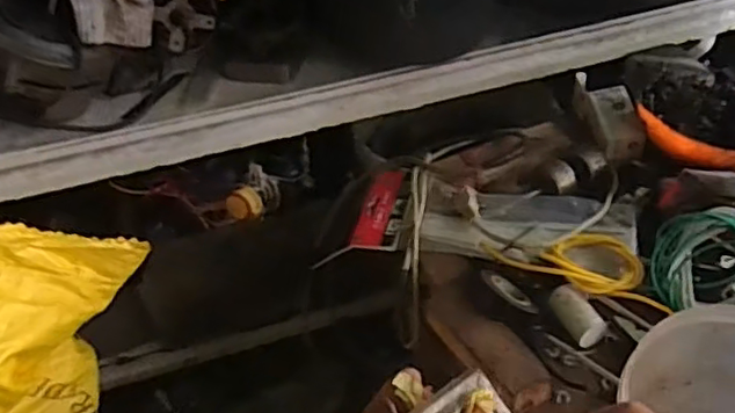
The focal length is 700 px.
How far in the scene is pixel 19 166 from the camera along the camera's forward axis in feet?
2.38

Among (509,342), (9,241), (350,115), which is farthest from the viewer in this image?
(350,115)

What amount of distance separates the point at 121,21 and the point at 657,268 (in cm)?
56.6

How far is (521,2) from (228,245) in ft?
1.50

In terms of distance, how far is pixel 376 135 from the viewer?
1.01 m

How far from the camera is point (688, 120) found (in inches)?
26.77

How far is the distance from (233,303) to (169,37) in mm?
353

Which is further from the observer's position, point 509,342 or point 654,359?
point 509,342

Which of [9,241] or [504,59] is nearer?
[9,241]

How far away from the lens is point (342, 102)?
30.49 inches

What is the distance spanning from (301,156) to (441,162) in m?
0.22

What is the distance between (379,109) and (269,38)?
149 mm

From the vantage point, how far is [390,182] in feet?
2.32

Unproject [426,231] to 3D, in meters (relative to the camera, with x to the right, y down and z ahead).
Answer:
(0.057, 0.024, 0.659)

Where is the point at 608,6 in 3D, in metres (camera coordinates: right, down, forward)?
(0.283, -0.234, 0.798)

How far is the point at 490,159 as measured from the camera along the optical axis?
2.352 ft

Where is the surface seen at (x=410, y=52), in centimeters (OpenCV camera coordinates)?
(4.9, -16.6, 76.0)

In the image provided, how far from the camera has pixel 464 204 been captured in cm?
67.3

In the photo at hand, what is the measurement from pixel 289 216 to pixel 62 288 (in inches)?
12.24

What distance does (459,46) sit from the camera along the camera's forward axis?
2.572ft

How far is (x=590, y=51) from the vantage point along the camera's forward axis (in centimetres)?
80.6

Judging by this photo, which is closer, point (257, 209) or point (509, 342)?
point (509, 342)

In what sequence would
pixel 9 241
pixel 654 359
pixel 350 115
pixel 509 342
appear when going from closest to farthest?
pixel 654 359 < pixel 509 342 < pixel 9 241 < pixel 350 115
